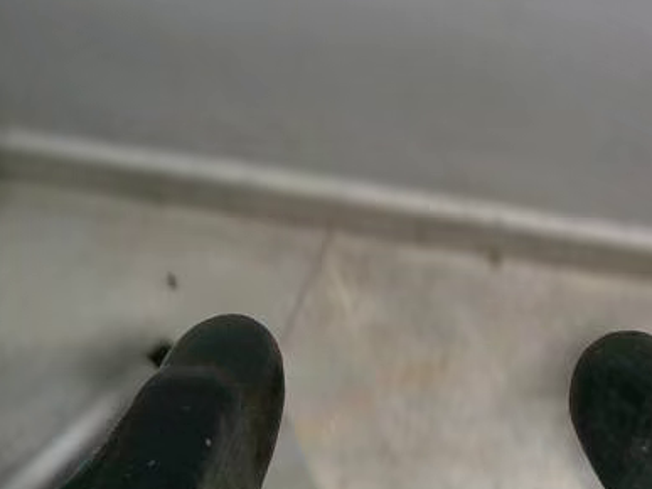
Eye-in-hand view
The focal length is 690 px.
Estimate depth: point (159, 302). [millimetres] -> 778 mm
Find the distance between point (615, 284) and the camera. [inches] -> 28.2 in
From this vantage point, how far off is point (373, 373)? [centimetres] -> 70.5 cm
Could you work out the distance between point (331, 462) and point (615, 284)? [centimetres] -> 35.4 cm
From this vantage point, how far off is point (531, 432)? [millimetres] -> 668 mm
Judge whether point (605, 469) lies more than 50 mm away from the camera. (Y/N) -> Y
